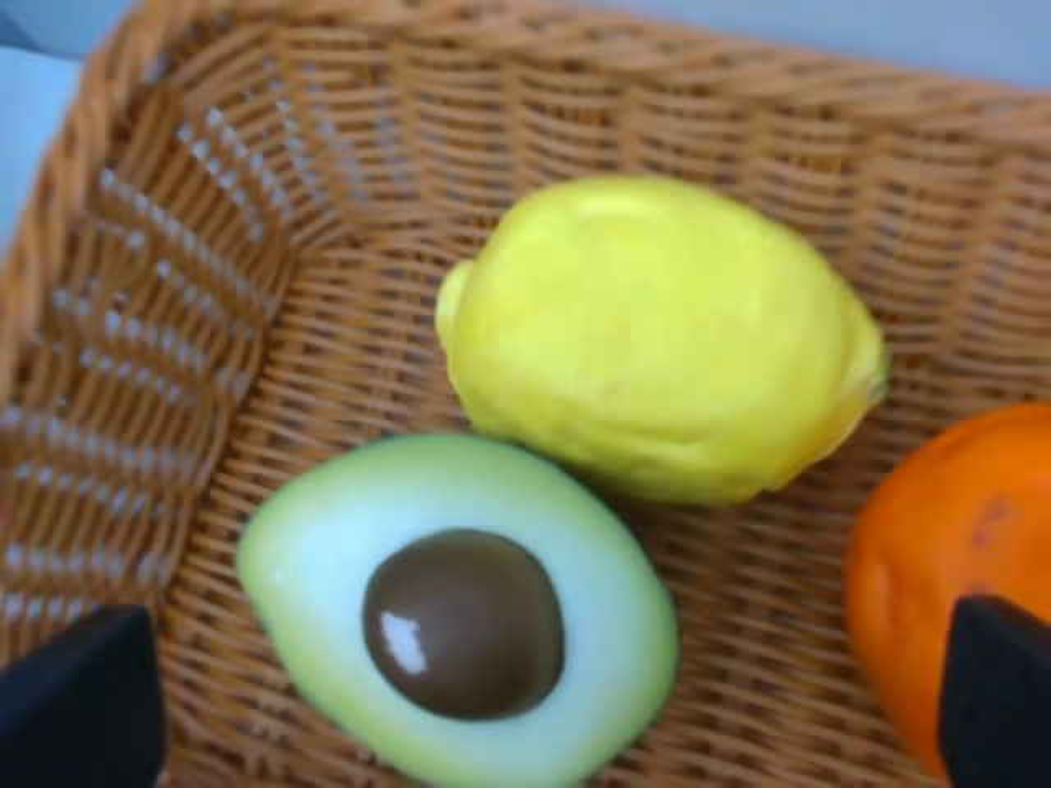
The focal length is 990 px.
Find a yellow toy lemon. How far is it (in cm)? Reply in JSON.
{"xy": [644, 332], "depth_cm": 17.1}
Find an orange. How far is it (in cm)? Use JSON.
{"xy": [958, 524], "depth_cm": 17.1}
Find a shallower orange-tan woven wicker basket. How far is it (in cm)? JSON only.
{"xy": [271, 171], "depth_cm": 22.9}
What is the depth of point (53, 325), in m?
0.191
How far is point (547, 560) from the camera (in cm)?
17.6
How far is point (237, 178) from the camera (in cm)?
22.4
